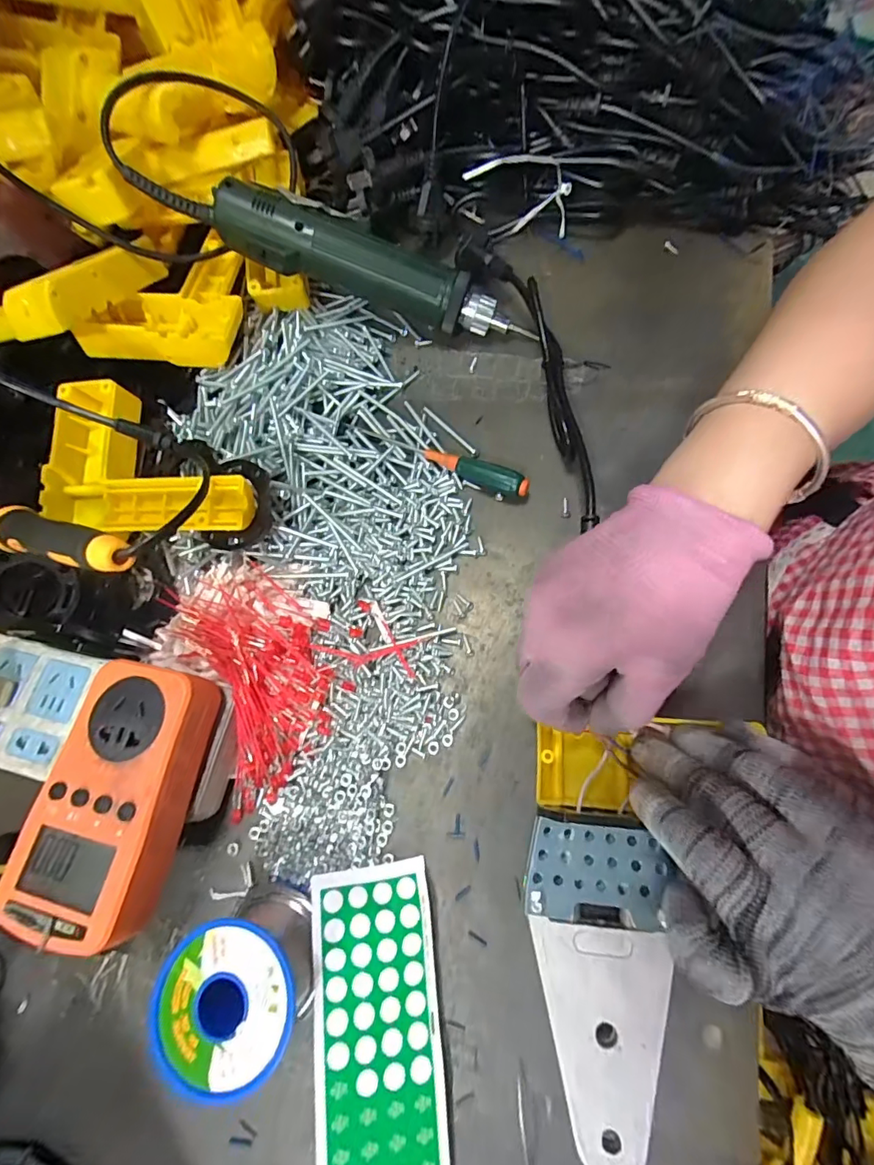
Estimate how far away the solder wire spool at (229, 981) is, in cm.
24.6
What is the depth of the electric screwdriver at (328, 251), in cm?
35.4
